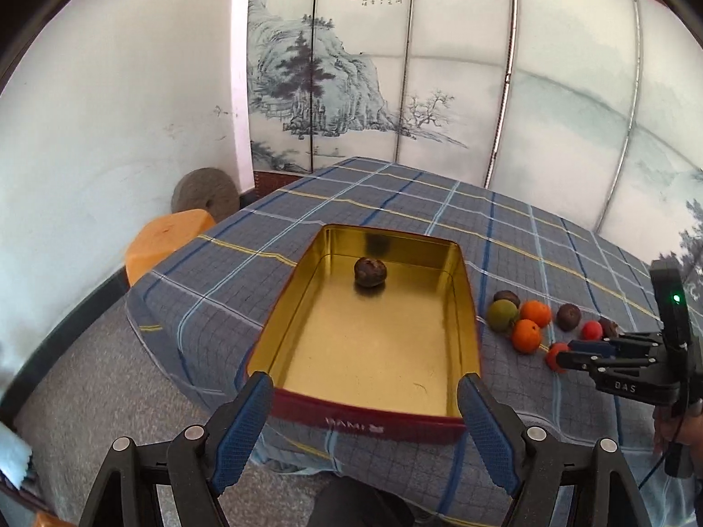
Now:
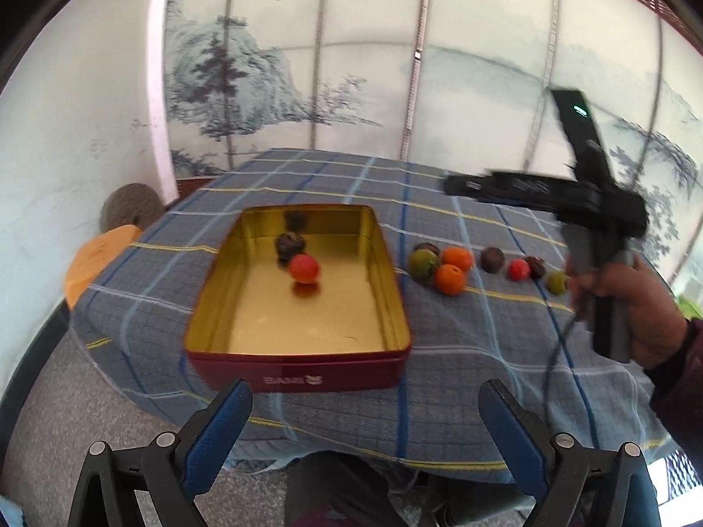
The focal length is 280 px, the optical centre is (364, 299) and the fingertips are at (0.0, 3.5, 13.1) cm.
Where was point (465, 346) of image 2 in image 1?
[528, 413]
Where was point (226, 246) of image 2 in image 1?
[302, 261]
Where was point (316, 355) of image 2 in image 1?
[381, 410]
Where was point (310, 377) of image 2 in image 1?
[373, 426]
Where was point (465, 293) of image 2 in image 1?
[537, 352]
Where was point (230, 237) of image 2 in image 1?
[308, 252]
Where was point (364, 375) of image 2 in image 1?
[428, 433]
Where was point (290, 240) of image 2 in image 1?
[370, 267]
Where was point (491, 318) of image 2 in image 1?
[559, 382]
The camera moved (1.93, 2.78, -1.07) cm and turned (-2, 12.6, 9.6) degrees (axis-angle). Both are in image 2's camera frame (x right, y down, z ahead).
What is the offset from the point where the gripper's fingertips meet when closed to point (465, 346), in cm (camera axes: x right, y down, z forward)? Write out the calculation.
Same point in image 1: (528, 413)
Lens distortion: too large to triangulate
Depth by eye: about 25.3 cm
Right of the camera: about 9.7 cm
Down from the camera: about 4.5 cm
Offset = (right, down, depth) - fingertips = (9.7, 4.5, 25.3) - (0.0, 3.5, 13.1) = (9.7, 1.0, 12.2) cm
Between the fingers? no
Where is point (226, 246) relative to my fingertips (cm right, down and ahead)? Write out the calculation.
Same point in image 1: (302, 261)
Lens distortion: too large to triangulate
Depth by eye: about 27.5 cm
Right of the camera: about -15.0 cm
Down from the camera: about -5.7 cm
Offset = (right, down, depth) - fingertips = (-15.0, -5.7, 27.5) - (0.0, 3.5, 13.1) = (-15.0, -9.2, 14.4) cm
Between the fingers? no
